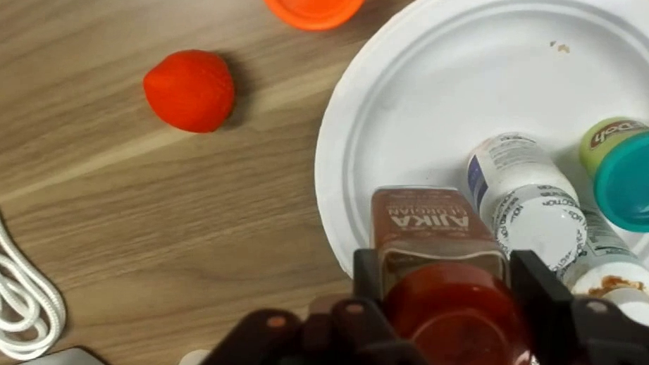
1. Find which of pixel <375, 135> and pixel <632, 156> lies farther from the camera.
Pixel <375, 135>
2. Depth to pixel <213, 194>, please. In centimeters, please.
33.5 centimeters
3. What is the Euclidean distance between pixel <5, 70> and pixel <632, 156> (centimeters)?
35.0 centimeters
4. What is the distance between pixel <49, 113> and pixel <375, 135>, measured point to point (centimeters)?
20.1 centimeters
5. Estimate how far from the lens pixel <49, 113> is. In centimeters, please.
33.0 centimeters
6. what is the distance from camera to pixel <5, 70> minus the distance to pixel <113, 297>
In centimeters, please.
-5.4 centimeters
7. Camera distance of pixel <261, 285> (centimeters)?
35.7 centimeters
